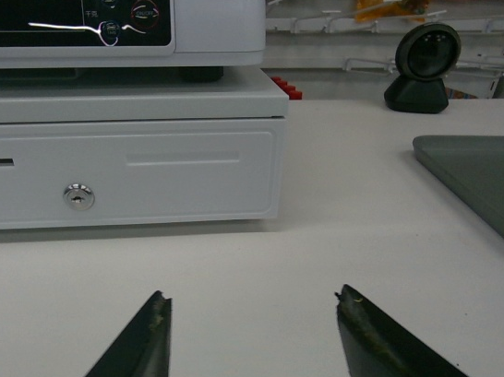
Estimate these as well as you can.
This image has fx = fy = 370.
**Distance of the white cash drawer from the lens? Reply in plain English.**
269mm from the camera.

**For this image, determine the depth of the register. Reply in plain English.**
Its depth is about 230mm.

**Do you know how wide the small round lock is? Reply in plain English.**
About 22mm, judging by the image.

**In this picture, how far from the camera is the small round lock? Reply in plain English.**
Depth: 274mm.

